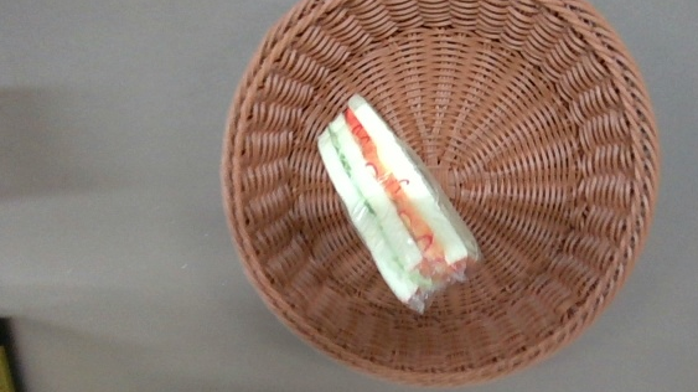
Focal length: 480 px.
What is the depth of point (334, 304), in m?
0.382
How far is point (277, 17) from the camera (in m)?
0.349
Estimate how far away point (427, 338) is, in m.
0.387
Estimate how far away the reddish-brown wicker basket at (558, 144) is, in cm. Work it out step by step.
True span ≈ 28.8 cm
Edge pixels: (222, 171), (657, 171)
Span in the image = 657 − 222 = 435 px
Depth = focal length × true span / span in the image = 480 × 28.8 / 435 = 31.8 cm
